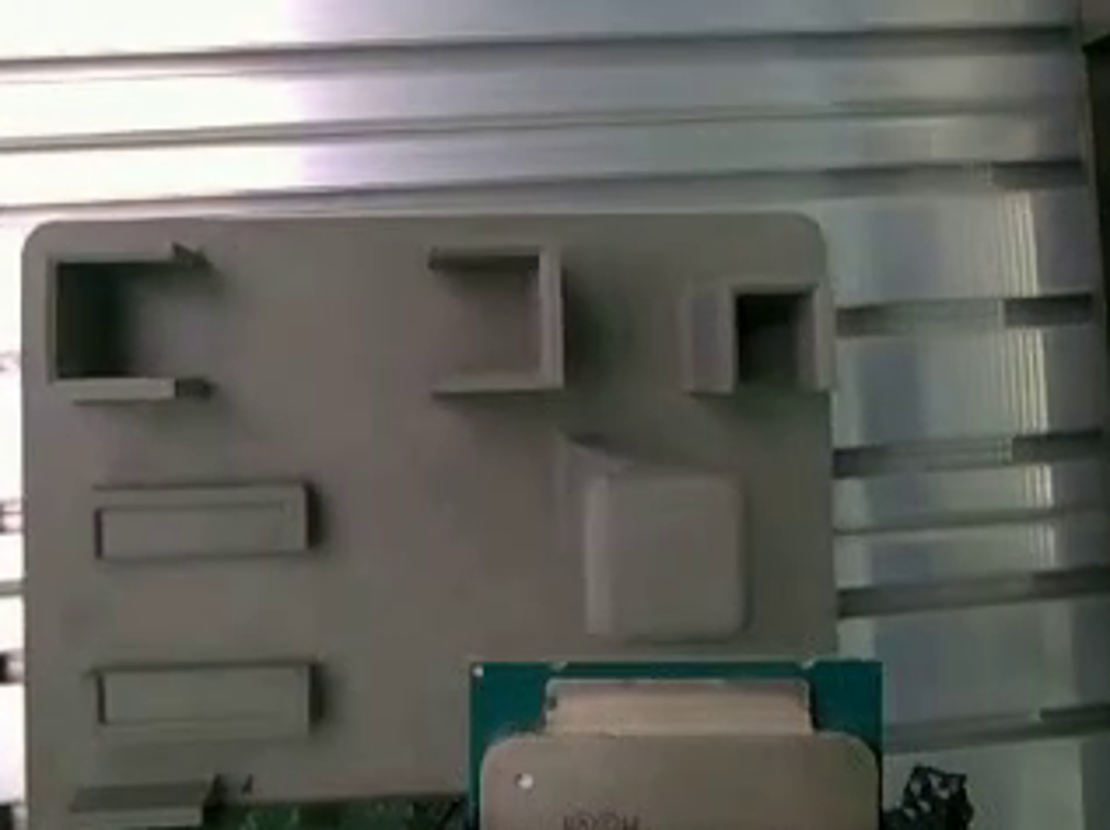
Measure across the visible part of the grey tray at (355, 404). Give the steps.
Actual size ≈ 21.8 cm
Edge pixels: (30, 600), (839, 588)
Size in the image = √((839 − 30)² + (600 − 588)²) = 809 px
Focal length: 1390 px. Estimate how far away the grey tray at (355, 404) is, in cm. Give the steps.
Distance from the camera = focal length × actual size ÷ size in the image = 1390 × 21.8 ÷ 809 = 37.5 cm
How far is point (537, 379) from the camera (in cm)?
33.9
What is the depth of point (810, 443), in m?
0.39
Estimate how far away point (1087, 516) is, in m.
0.40
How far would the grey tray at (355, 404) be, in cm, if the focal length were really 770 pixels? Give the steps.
Distance from the camera = focal length × actual size ÷ size in the image = 770 × 21.8 ÷ 809 = 20.7 cm
